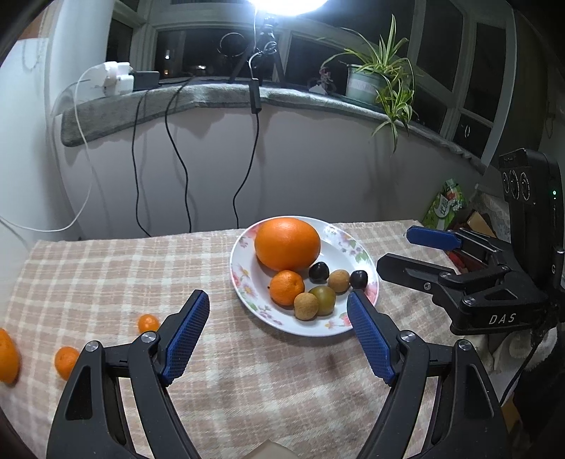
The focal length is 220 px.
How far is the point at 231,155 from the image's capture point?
416 millimetres

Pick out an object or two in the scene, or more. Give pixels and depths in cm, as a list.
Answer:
- flowered white plate (341,237): 29.7 cm
- mandarin (286,288): 21.2 cm
- potted plant (374,78): 39.9 cm
- kumquat (148,323): 17.0 cm
- green packet (445,205): 64.4 cm
- green plum (323,299): 21.2 cm

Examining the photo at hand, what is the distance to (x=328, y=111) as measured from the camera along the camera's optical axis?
39.6 centimetres

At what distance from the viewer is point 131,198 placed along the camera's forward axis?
1.317 ft

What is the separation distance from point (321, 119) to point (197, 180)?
0.962 ft

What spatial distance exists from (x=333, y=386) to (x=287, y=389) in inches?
1.77

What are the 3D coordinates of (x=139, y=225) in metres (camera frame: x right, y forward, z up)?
(-0.335, 0.447, 0.023)

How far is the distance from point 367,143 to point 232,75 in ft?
1.191

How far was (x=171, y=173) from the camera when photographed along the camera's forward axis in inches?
15.75

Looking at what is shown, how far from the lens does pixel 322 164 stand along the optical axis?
0.487 m

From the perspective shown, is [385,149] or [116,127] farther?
[385,149]

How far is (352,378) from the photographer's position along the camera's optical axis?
0.573 ft

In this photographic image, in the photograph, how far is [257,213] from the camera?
1.749 feet

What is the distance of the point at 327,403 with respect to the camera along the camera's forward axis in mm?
153

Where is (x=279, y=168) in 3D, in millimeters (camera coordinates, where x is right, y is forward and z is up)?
(2, 467, 146)

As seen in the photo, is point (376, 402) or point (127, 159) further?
point (127, 159)

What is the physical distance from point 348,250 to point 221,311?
0.595 ft

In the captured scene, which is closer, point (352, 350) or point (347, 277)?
point (352, 350)
